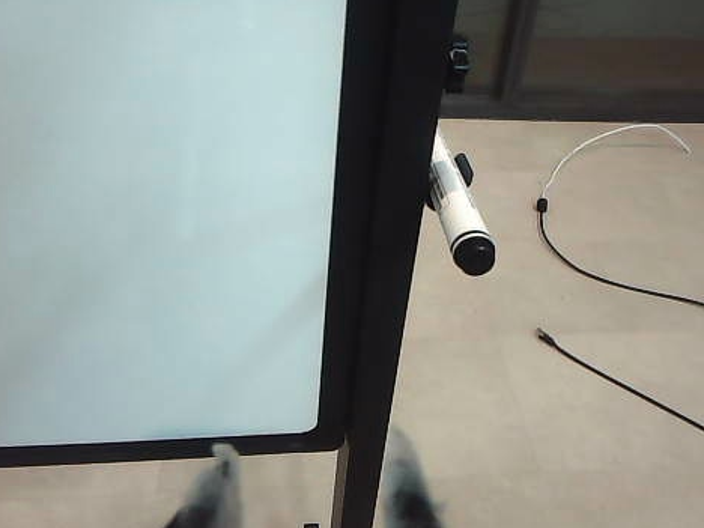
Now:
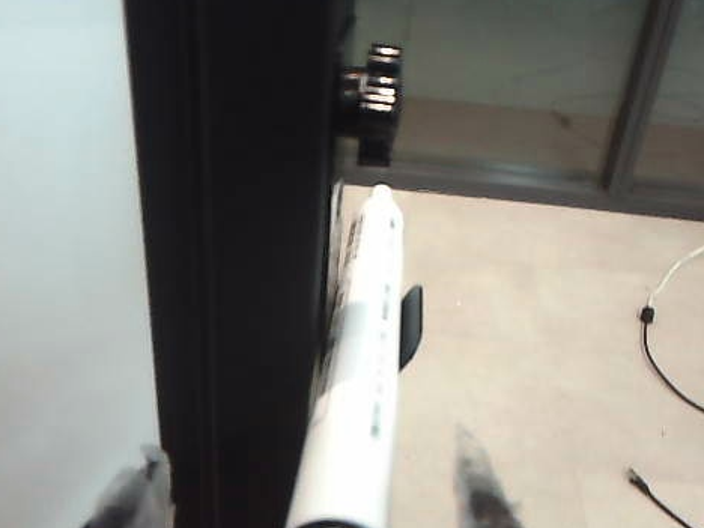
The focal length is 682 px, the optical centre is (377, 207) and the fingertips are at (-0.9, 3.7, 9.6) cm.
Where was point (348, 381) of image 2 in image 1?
[454, 189]
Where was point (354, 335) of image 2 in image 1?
[448, 172]
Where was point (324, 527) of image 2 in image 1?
[473, 232]
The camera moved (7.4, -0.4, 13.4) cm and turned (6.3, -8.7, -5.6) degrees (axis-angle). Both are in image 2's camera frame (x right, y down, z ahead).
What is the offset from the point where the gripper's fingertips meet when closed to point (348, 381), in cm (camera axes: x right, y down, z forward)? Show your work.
In image 1: (454, 189)
Lens distortion: small
With the camera's turn undone = (454, 189) rotated by (-6.3, 8.7, 5.6) degrees = (560, 278)
Disparity in x = 560 − 348 = 212 px
Pixels from centre = 560 − 377 = 183 px
Depth = (focal length × move right − pixels from centre × move ahead) ÷ disparity = (682 × 7.4 − 183 × 13.4) ÷ 212 = (5046.8 − 2452.2) ÷ 212 = 2594.6 ÷ 212 = 12.2 cm
Right of the camera = (x − centre x) × depth ÷ focal length = (348 − 377) × 12.2 ÷ 682 = -0.5 cm
Down from the camera = (y − centre y) × depth ÷ focal length = (381 − 207) × 12.2 ÷ 682 = 3.1 cm
From the fingertips = (right, down, depth) − fingertips = (-0.5, 3.1, 12.2) − (-0.9, 3.7, 9.6) = (0.4, -0.6, 2.6) cm
Between the fingers? no
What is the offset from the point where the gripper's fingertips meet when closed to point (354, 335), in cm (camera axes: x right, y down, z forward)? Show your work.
In image 1: (448, 172)
Lens distortion: small
With the camera's turn undone = (448, 172) rotated by (-6.3, 8.7, 5.6) degrees = (555, 260)
Disparity in x = 555 − 354 = 201 px
Pixels from centre = 555 − 377 = 178 px
Depth = (focal length × move right − pixels from centre × move ahead) ÷ disparity = (682 × 7.4 − 178 × 13.4) ÷ 201 = (5046.8 − 2385.2) ÷ 201 = 2661.6 ÷ 201 = 13.2 cm
Right of the camera = (x − centre x) × depth ÷ focal length = (354 − 377) × 13.2 ÷ 682 = -0.4 cm
Down from the camera = (y − centre y) × depth ÷ focal length = (335 − 207) × 13.2 ÷ 682 = 2.5 cm
From the fingertips = (right, down, depth) − fingertips = (-0.4, 2.5, 13.2) − (-0.9, 3.7, 9.6) = (0.5, -1.2, 3.6) cm
Between the fingers? no
